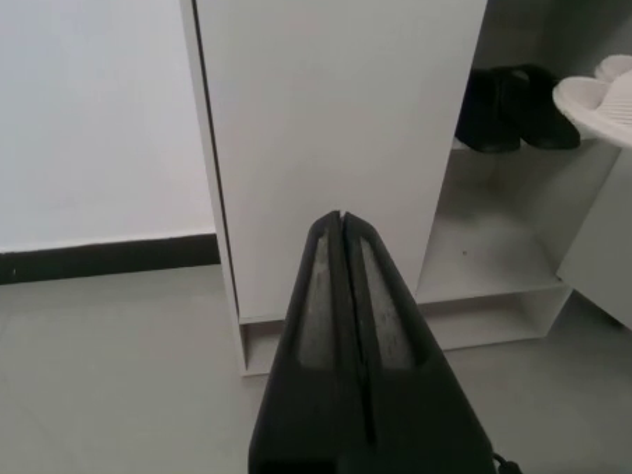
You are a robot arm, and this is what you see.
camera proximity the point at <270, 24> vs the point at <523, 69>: The point at <270, 24>.
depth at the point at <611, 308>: 70.3 cm.
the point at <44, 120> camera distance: 74.1 cm.
